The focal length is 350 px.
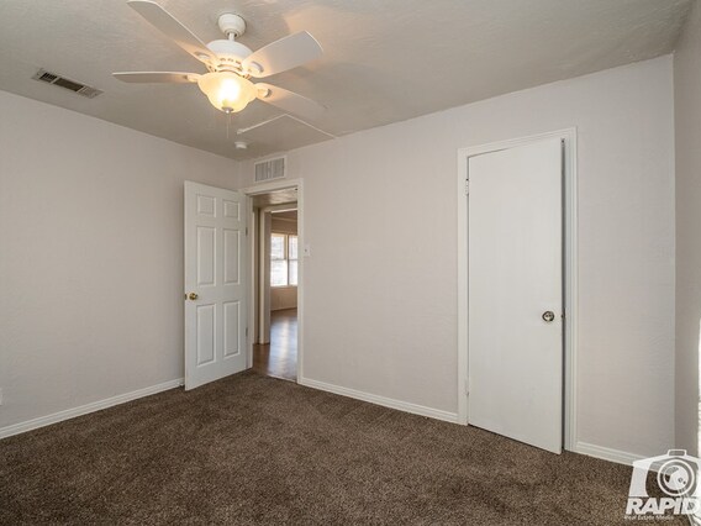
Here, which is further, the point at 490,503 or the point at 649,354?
the point at 649,354

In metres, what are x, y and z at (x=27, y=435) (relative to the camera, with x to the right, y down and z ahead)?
(-2.39, 1.28, 2.46)

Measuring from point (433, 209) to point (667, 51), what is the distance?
64.2 inches

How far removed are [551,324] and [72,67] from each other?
3.59 metres

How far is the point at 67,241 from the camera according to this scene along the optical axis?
109 inches

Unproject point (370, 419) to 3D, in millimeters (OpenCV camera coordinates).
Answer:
(161, 1291, 2893)

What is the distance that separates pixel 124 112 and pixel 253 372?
2.94 m

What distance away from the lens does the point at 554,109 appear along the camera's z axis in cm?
251

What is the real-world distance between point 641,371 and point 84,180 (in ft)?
14.3

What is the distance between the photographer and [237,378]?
384 cm

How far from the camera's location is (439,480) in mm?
2071

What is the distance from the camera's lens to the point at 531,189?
2524mm

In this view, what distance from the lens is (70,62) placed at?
211 cm

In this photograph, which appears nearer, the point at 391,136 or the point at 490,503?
the point at 490,503

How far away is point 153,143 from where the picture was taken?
3.39 m

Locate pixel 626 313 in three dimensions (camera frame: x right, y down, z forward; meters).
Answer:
(1.74, 0.32, 2.30)

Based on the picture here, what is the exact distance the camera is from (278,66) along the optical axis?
161cm

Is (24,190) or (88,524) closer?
(88,524)

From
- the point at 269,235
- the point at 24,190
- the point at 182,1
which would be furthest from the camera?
the point at 269,235

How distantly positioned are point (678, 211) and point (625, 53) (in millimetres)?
986

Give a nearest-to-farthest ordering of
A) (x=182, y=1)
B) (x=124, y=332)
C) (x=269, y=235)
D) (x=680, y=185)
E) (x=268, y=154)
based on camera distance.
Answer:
(x=182, y=1) → (x=680, y=185) → (x=124, y=332) → (x=268, y=154) → (x=269, y=235)

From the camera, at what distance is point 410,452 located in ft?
7.81

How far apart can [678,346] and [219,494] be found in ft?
8.99
